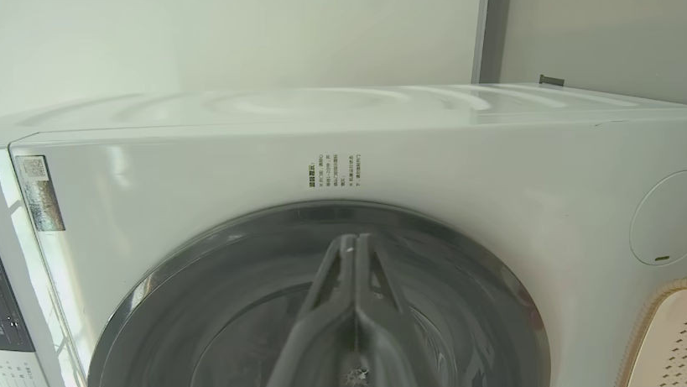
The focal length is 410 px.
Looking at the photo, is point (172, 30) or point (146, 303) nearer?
point (146, 303)

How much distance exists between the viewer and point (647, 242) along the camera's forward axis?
43.3 centimetres

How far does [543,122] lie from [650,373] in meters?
0.31

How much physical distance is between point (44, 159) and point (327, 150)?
236 millimetres

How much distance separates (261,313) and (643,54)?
2.079 feet

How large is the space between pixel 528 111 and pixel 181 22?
0.77m

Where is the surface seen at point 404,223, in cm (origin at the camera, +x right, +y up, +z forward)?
(5.8, -2.8, 38.3)

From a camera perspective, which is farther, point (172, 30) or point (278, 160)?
point (172, 30)

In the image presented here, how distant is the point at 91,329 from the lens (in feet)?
1.35

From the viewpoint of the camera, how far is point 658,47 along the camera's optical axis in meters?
0.56

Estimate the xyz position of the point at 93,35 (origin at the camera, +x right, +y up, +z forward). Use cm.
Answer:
(-52.1, 32.8, 93.1)

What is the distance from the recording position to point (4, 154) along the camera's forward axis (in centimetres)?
37.1

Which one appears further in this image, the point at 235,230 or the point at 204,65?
the point at 204,65

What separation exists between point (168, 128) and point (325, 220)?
16.3 cm

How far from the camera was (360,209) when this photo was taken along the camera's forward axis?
378 mm

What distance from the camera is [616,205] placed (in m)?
0.42

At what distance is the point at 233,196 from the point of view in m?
0.39

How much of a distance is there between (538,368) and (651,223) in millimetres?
206

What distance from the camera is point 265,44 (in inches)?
37.64

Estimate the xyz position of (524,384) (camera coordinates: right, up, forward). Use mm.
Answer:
(211, -222, 446)

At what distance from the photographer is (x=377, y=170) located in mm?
389
